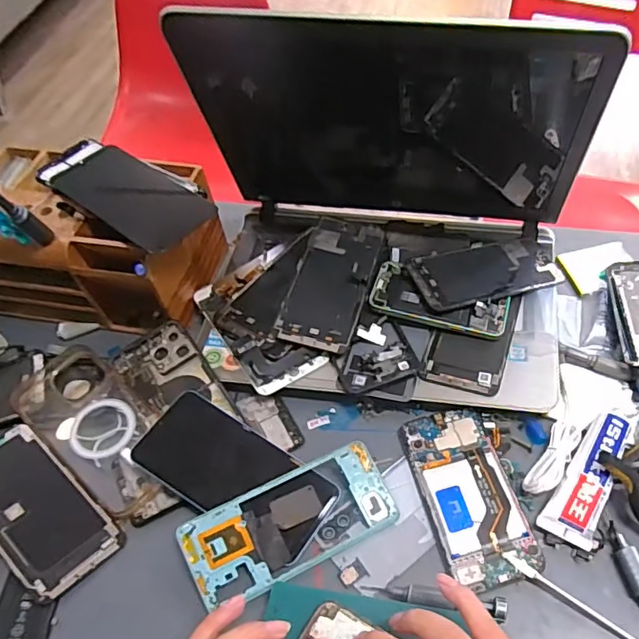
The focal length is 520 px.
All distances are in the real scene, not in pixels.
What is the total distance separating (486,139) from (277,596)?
0.505 meters

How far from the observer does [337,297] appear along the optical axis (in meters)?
0.519

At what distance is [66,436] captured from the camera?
1.571 feet

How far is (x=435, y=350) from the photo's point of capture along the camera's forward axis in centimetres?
48.3

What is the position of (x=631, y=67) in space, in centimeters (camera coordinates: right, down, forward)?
(125.7, -97.8, 215.7)

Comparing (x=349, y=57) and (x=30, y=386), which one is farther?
(x=349, y=57)

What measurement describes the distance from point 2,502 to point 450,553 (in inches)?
14.24

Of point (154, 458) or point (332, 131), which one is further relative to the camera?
point (332, 131)

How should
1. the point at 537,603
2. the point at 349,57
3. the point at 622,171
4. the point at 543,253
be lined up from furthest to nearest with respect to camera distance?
the point at 622,171, the point at 349,57, the point at 543,253, the point at 537,603

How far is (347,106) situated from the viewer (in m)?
0.624

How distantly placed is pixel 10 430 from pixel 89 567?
0.483ft

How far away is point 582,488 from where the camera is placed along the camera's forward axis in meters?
0.373

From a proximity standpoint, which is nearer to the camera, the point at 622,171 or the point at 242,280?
the point at 242,280

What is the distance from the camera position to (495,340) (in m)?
0.479

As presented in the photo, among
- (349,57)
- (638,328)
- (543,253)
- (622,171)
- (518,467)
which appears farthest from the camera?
(622,171)

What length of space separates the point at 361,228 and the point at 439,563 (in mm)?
343

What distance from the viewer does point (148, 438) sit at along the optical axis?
444 millimetres

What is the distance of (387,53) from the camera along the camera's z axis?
2.015 feet

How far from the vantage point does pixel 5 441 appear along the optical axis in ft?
1.573

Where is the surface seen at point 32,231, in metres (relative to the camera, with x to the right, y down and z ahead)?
(-0.232, -0.064, 0.496)

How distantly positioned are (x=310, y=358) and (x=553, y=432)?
22.8cm

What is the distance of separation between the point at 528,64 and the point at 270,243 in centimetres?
34.2

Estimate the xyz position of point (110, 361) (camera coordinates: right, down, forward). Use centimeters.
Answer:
(-19.1, 4.7, 52.5)
